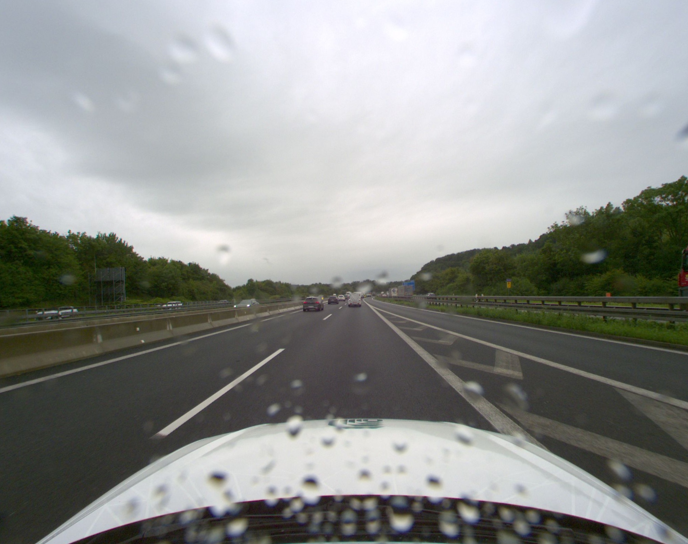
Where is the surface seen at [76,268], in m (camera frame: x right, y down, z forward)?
(-40.73, -0.45, 51.80)

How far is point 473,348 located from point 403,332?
431 centimetres

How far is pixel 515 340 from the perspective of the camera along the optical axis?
1040 cm

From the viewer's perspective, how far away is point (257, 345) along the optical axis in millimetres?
10440

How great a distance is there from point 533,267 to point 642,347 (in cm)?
6351

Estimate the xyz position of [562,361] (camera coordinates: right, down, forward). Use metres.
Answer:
(4.80, 1.94, 7.10)

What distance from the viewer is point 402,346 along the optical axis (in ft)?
31.3

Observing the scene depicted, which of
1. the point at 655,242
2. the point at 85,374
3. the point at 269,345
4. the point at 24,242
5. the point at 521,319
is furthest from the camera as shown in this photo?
the point at 655,242

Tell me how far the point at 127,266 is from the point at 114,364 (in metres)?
67.5

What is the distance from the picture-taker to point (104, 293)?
56.7 m

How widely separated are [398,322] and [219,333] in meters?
8.99

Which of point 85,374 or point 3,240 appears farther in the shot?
point 3,240

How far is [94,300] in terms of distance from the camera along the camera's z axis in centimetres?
5632

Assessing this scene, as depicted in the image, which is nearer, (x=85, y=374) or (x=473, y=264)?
(x=85, y=374)

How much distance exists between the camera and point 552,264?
67.6 meters

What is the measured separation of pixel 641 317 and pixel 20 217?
6829cm

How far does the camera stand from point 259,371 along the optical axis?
6.75 meters

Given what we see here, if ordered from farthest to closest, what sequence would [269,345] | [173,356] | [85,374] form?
[269,345] > [173,356] > [85,374]

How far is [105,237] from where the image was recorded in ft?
220

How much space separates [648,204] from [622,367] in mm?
76393

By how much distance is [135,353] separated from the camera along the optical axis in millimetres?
9253

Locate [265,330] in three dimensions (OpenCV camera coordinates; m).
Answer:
(-3.61, 2.69, 15.26)

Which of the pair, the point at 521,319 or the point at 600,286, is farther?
the point at 600,286
